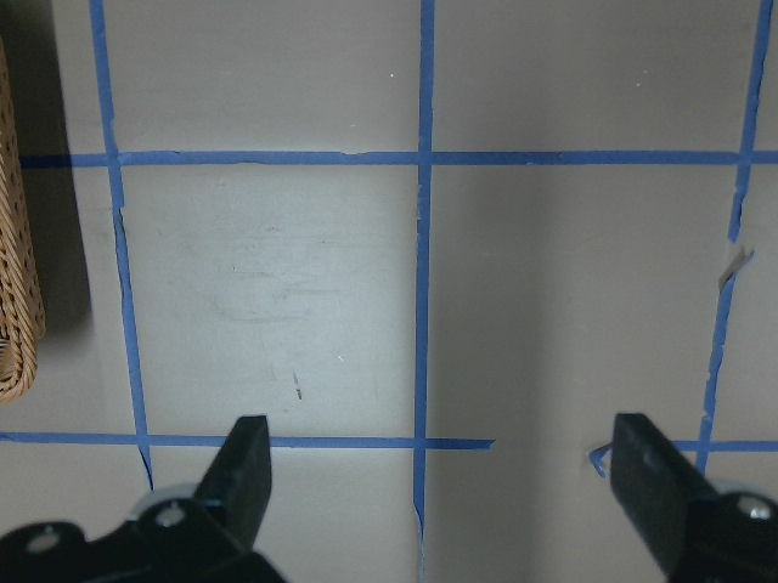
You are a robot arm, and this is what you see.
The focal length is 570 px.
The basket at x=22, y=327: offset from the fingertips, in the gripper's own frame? 284 millimeters left, 38 millimeters down and 233 millimeters forward
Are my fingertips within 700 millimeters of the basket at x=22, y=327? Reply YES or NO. YES
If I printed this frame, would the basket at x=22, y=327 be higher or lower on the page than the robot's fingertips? higher
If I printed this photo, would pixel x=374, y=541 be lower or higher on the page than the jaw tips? lower
